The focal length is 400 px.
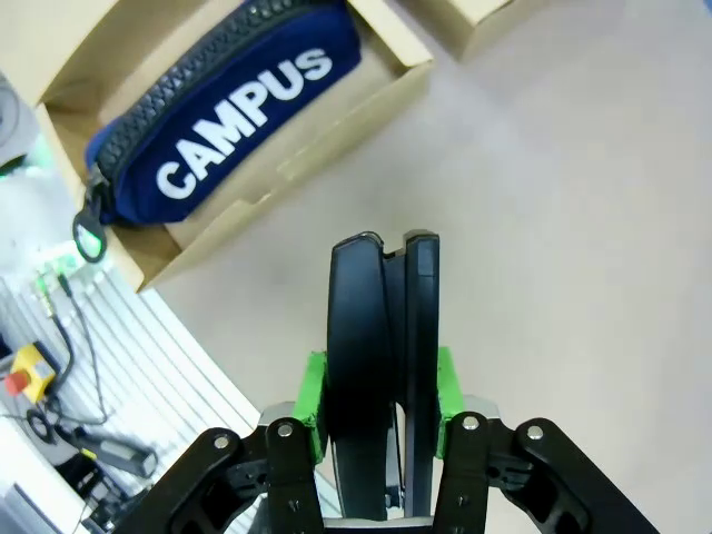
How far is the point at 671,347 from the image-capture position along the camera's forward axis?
308 millimetres

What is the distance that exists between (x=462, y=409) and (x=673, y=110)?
0.35 m

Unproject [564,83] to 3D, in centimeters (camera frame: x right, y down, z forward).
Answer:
(16.7, -15.3, 27.1)

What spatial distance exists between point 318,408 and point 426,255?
5.5 cm

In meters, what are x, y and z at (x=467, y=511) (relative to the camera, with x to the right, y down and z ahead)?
(0.024, 0.050, 0.074)

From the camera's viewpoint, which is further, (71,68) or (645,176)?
(645,176)

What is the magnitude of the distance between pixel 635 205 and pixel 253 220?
319 mm

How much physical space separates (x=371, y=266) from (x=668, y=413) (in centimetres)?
41.1

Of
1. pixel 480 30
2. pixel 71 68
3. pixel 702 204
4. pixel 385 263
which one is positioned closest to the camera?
pixel 385 263

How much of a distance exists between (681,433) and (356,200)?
17.09 inches

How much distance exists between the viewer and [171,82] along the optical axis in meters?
0.22

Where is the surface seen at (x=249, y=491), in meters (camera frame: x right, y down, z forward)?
(-0.030, 0.060, 0.099)

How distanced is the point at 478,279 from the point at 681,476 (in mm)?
391

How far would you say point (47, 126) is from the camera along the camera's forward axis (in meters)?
0.25

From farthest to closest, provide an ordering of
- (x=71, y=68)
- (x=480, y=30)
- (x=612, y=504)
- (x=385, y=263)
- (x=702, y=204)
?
(x=702, y=204)
(x=71, y=68)
(x=480, y=30)
(x=385, y=263)
(x=612, y=504)

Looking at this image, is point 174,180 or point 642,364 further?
point 642,364

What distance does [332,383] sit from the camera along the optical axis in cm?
12.4

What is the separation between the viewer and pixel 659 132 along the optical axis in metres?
0.27

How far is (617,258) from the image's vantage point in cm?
29.6

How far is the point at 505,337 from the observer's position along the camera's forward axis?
0.32 metres

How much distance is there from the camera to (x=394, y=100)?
250 mm

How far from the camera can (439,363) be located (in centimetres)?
12.8

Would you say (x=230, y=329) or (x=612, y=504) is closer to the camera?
(x=612, y=504)
